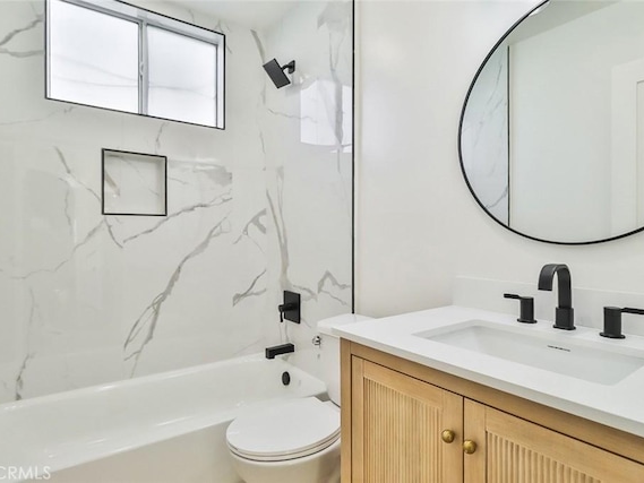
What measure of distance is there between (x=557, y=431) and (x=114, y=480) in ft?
5.19

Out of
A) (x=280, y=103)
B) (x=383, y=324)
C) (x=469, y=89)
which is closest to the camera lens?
(x=383, y=324)

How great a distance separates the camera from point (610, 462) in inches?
23.1

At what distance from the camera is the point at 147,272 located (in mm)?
2290

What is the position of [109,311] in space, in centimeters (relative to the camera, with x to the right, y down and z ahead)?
(-118, 39, 218)

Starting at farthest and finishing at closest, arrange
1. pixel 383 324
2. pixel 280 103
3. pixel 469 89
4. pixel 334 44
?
pixel 280 103
pixel 334 44
pixel 469 89
pixel 383 324

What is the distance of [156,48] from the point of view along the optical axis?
7.82 feet

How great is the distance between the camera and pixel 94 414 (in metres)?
2.03

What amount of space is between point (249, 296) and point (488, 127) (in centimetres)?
186

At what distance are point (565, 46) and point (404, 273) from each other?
37.6 inches

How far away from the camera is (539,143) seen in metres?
1.23

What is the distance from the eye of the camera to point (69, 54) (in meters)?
2.12

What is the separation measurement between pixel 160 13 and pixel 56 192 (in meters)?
1.21

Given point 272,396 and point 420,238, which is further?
point 272,396

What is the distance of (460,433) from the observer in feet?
2.62

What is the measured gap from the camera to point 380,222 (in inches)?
69.7

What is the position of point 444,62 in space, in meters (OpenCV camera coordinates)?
(0.47, -0.69, 1.49)

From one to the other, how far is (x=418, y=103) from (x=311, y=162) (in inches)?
31.5

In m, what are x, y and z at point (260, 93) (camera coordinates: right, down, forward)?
(-0.42, -1.02, 2.66)

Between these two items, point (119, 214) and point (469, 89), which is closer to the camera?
point (469, 89)

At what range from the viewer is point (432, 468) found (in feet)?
2.80

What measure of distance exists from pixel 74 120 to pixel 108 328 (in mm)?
1138

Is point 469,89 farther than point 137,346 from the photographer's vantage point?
No
